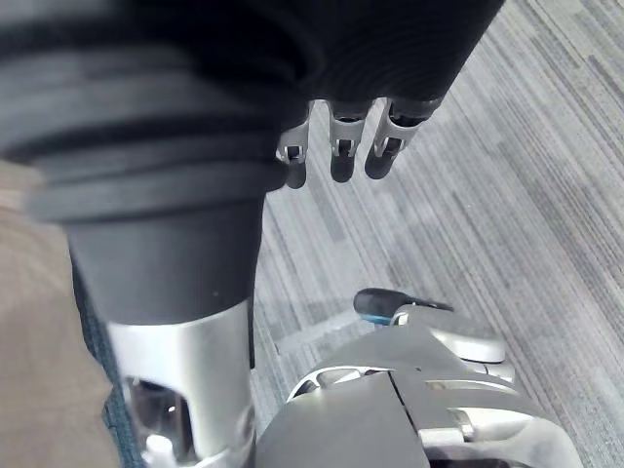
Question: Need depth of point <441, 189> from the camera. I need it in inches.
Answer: 22.0

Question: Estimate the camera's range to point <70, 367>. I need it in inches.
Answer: 15.3

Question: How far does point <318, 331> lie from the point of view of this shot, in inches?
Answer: 21.9

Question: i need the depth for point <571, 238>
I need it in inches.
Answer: 19.6

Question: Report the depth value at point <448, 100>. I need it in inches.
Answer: 23.1

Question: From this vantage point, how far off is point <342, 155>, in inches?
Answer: 6.3

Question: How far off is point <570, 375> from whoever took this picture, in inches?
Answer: 18.1

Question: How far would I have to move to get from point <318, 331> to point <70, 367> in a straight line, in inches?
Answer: 14.9

